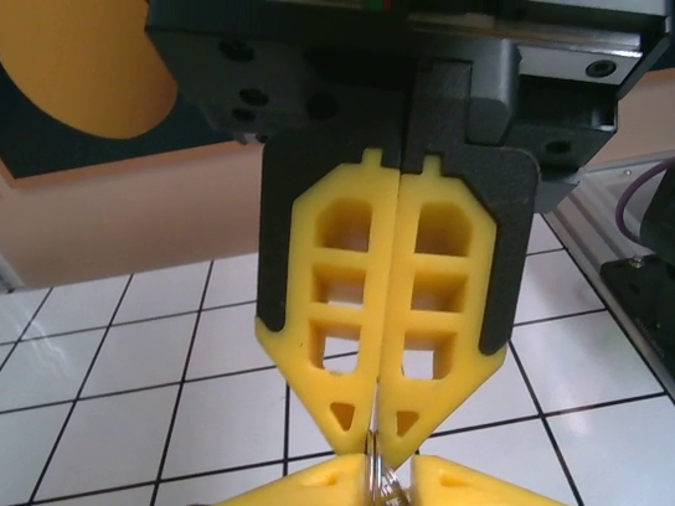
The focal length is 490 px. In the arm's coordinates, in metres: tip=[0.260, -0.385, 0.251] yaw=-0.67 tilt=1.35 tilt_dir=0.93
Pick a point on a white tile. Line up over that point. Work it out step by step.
White tile: at (645, 474)
Spot straight below the gripper: (395, 501)
Offset right in the picture ≈ 0.146 m
Offset up in the picture ≈ 0.131 m
Picture right, in the arm's axes = (cos(yaw), sin(yaw)) = (cos(-0.67), sin(-0.67)) = (0.784, -0.621)
Picture up, in the arm's axes = (-sin(yaw), cos(yaw)) = (0.621, 0.784)
Move = offset right * picture right + offset up * picture up = 0.146 * (0.784, -0.621) + 0.131 * (0.621, 0.784) = (0.196, 0.012) m
New position = tip + move = (0.260, -0.385) + (0.196, 0.012) = (0.456, -0.373) m
Length of the move = sqrt(0.196^2 + 0.012^2) = 0.196 m
Lined up to begin with (within 0.02 m)? 0.196 >= 0.02, so no
